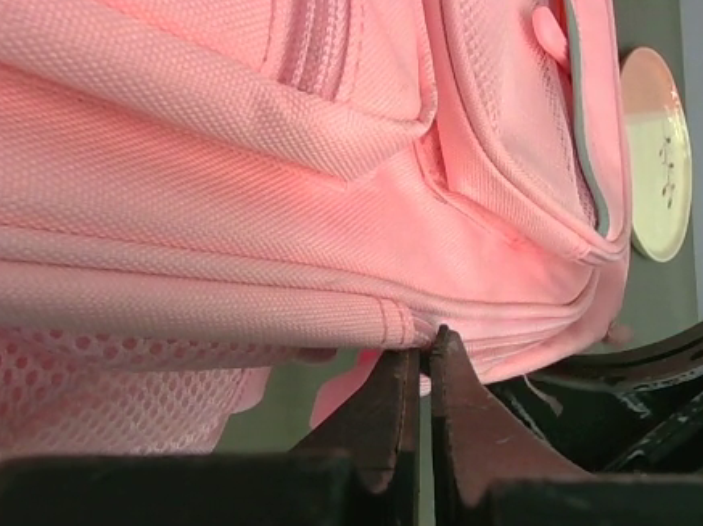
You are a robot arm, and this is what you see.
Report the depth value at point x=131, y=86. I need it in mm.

93

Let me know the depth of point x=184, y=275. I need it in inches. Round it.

4

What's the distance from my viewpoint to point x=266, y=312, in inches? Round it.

5

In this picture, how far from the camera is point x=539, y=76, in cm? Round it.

19

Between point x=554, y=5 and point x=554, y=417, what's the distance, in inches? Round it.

6

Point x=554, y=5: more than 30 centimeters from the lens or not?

no

